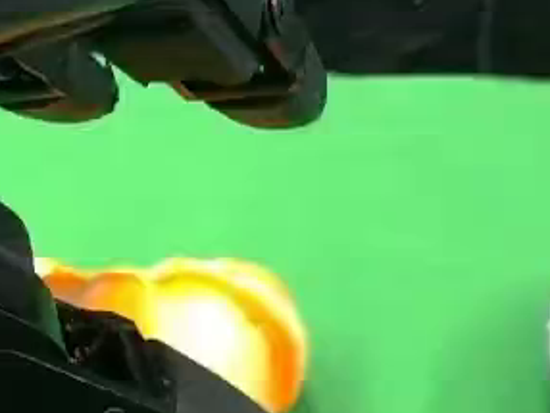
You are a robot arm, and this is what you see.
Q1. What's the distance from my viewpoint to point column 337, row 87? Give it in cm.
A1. around 49.6 centimetres

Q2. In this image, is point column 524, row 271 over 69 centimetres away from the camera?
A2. no

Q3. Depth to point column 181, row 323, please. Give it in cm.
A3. around 19.3 centimetres

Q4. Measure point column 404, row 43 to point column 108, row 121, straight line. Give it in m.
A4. around 0.464 metres

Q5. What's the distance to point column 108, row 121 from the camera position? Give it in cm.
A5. around 44.6 centimetres

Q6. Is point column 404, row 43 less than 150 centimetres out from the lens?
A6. yes

